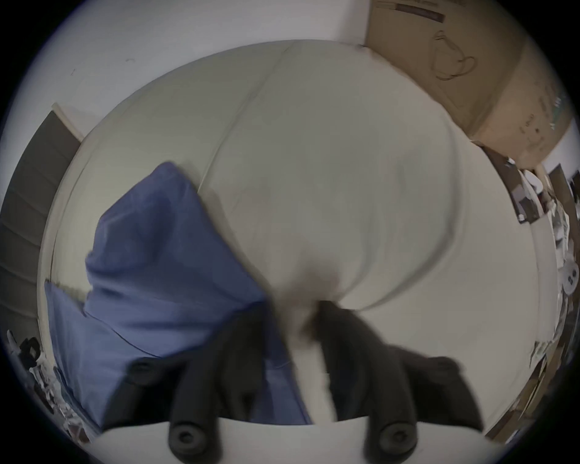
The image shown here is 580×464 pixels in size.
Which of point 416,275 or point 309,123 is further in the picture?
point 309,123

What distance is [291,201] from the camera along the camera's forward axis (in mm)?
126

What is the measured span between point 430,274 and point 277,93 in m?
0.261

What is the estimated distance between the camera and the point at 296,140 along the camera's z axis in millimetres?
147

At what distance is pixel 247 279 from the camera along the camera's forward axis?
0.373 feet

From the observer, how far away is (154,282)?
11.4cm

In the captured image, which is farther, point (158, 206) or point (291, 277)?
point (158, 206)

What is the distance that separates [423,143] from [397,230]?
0.432 feet

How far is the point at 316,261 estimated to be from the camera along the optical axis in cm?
11.1

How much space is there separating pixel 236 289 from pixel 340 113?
0.673 feet

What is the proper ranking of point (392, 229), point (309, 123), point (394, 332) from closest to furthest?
point (394, 332)
point (392, 229)
point (309, 123)

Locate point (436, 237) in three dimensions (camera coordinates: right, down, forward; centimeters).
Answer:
(12.1, 0.5, 11.1)

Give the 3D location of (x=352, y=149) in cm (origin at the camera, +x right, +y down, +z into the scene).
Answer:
(5.8, -7.6, 14.1)

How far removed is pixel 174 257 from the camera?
12.4 cm

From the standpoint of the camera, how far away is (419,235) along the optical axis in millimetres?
113

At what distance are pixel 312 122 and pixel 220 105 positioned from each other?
0.133m

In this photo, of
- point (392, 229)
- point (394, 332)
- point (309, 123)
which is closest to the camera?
point (394, 332)

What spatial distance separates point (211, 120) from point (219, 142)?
0.054 meters

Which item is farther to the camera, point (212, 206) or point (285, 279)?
point (212, 206)

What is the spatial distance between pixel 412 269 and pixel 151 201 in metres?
0.232

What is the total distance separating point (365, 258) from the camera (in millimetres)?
110

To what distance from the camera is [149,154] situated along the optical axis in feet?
0.536

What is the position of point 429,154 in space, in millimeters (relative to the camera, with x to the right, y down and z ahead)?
(157, -88, 141)
